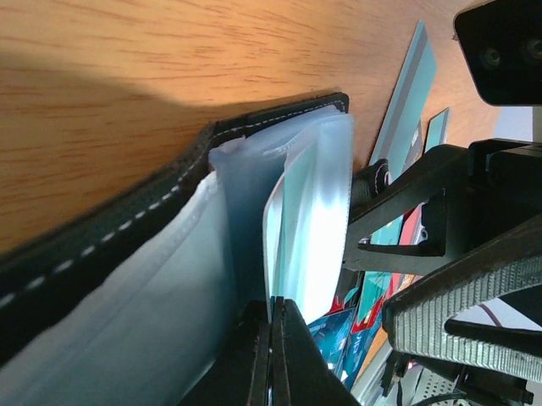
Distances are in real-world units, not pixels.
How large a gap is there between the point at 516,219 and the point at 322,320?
0.348 ft

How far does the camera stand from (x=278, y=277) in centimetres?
10.6

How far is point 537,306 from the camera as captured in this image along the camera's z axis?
0.129 meters

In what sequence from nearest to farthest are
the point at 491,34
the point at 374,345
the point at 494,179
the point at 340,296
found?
the point at 491,34 → the point at 494,179 → the point at 340,296 → the point at 374,345

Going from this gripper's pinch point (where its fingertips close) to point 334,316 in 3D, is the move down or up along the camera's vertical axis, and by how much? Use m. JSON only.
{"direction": "down", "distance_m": 0.036}

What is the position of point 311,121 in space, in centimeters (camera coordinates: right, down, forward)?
(1.4, -2.5, 10.5)

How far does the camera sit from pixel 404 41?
16.1 cm

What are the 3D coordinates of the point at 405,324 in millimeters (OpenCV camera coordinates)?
(38, 35, 92)

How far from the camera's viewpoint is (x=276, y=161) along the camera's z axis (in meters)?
0.091

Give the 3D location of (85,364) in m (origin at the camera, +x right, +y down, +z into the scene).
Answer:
(-0.036, 0.032, 0.065)

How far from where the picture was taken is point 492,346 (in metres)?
0.094

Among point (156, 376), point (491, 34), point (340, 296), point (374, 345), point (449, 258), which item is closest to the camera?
point (156, 376)

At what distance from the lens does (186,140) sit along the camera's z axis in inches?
3.14

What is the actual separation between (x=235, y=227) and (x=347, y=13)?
0.282 ft

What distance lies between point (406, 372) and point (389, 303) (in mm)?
465

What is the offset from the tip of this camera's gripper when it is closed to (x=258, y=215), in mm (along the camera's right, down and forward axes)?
(-3, -30, 1)

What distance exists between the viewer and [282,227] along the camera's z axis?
10.7 centimetres

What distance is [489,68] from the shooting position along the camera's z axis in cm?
13.0

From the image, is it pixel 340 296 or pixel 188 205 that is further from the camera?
pixel 340 296

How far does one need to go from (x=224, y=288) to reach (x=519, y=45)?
129mm

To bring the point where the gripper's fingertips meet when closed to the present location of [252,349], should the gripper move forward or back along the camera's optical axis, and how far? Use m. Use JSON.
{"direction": "back", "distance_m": 0.029}

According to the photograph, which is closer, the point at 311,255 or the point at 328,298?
the point at 311,255

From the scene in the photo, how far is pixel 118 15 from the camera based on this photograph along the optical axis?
60 mm

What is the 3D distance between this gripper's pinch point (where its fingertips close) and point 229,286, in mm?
15

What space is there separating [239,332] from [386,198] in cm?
9.9

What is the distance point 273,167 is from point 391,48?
10.3 cm

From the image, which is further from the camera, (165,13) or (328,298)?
(328,298)
